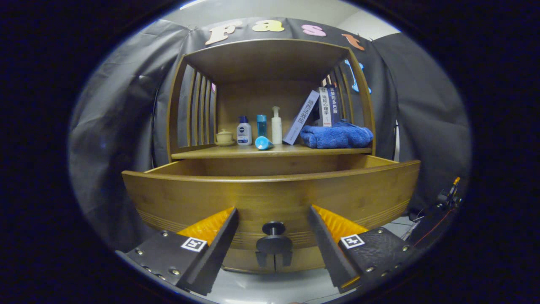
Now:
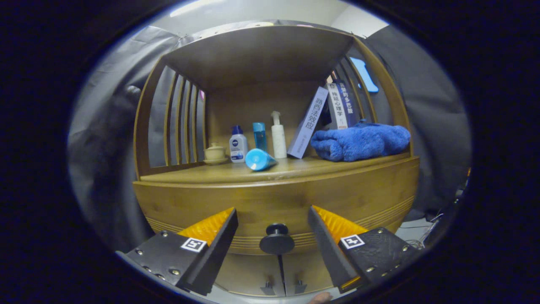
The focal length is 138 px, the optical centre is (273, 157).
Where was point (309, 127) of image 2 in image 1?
[300, 122]
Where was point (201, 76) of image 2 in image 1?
[215, 73]
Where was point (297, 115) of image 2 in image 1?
[293, 110]
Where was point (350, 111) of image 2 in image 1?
[335, 111]
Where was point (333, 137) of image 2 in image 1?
[312, 132]
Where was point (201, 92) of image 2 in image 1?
[212, 85]
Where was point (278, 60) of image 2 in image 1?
[281, 64]
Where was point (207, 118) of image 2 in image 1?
[217, 108]
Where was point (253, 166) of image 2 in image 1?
[259, 146]
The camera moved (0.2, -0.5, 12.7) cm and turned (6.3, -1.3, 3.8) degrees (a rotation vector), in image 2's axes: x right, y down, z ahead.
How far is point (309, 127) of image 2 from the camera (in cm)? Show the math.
In image 1: (300, 122)
Lens distortion: too large to triangulate
Depth by eye ≈ 36.0 cm
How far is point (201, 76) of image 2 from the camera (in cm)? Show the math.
In image 1: (215, 73)
Lens distortion: too large to triangulate
Depth by eye ≈ 38.1 cm
